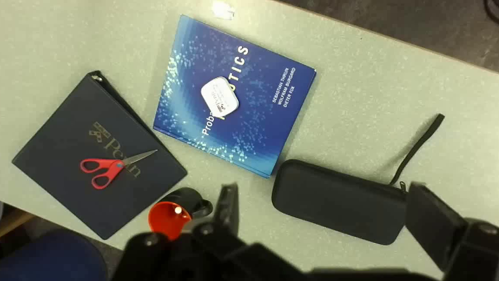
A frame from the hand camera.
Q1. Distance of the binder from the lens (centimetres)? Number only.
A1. 70.0

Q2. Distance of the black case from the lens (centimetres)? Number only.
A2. 54.9

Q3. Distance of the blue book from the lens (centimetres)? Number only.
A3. 54.0

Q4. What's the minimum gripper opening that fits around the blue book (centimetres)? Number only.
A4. 23.6

